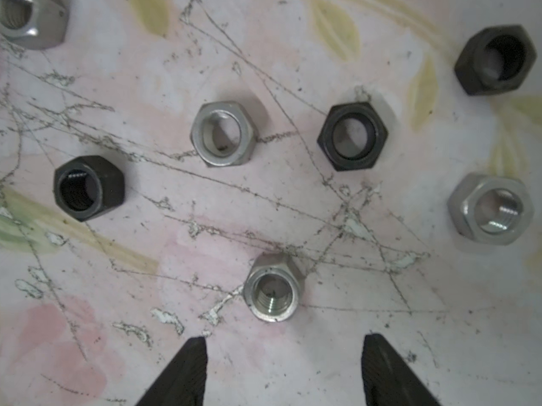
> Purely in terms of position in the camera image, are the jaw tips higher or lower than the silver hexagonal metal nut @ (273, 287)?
lower
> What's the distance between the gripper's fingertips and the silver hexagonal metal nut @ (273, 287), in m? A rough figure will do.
0.03
